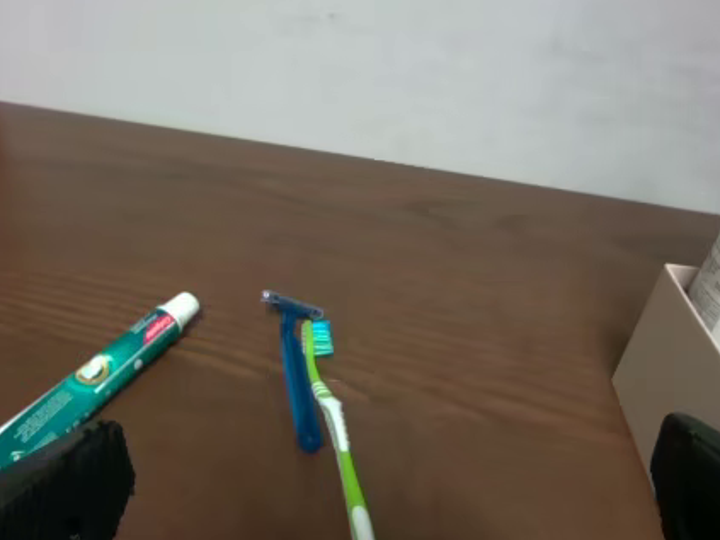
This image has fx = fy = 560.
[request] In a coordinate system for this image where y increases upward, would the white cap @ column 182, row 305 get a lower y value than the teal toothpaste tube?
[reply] No
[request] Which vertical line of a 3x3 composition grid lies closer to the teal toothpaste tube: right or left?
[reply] Left
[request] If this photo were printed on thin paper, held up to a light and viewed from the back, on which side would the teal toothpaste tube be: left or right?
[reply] Right
